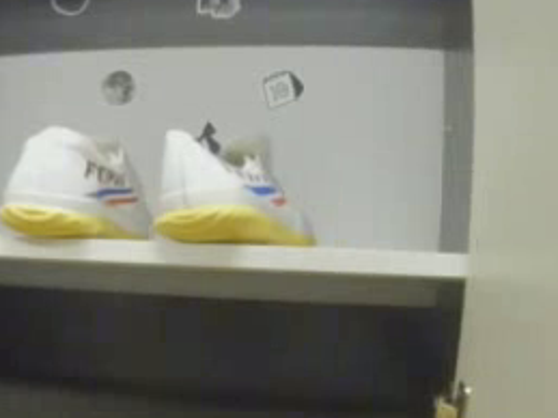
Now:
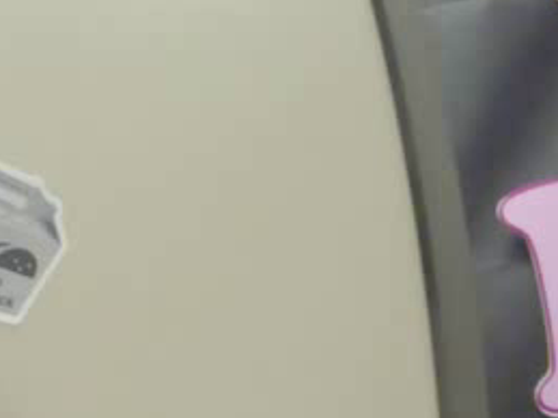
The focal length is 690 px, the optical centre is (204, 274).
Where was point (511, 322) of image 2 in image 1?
out of view
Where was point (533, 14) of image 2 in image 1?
out of view
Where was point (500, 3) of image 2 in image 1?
out of view
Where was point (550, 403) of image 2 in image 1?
out of view
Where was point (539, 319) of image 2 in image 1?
out of view
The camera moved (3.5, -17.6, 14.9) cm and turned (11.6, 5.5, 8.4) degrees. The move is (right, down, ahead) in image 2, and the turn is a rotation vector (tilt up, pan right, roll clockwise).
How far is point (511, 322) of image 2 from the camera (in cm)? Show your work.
Match in image 1: out of view, so can't triangulate
Depth by eye: about 72.2 cm
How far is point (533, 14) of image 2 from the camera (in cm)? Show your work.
Match in image 1: out of view, so can't triangulate
Depth by eye: about 75.6 cm
